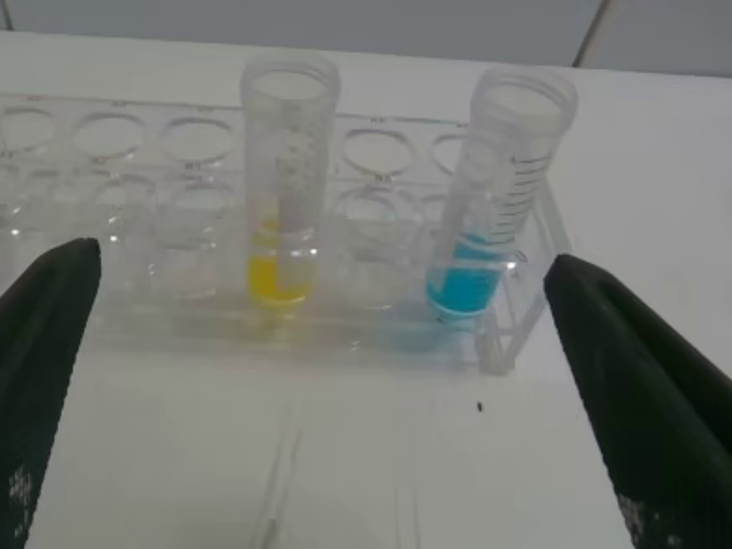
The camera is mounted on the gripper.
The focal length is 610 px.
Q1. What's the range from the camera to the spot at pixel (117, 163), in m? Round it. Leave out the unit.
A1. 0.24

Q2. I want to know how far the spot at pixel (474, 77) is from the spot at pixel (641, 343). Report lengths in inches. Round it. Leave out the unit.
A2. 14

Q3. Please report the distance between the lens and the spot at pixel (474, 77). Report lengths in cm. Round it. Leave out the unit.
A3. 44

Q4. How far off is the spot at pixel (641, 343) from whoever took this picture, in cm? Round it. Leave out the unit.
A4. 10

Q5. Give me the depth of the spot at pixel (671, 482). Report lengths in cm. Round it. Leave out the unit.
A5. 9

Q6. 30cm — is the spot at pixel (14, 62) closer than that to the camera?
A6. no

